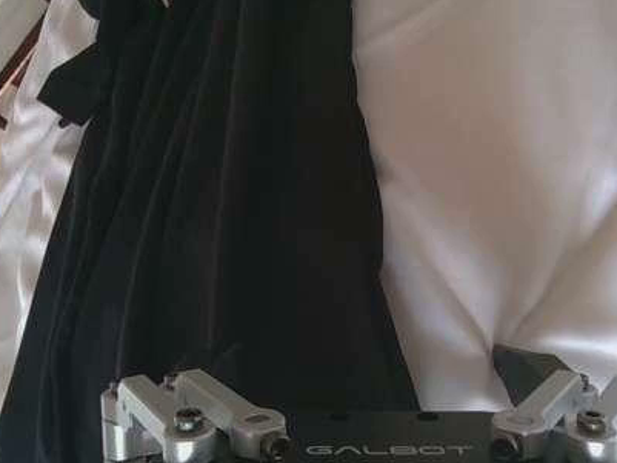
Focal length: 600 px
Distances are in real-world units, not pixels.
| line length pixel <168, 251> to pixel <337, 240> | 12.2 cm |
| pixel <431, 100> distance from lens | 25.5 cm |
| pixel <337, 240> depth value | 25.4 cm |
| depth to pixel <53, 428> | 36.3 cm |
| pixel <168, 251> range from camera | 33.7 cm |
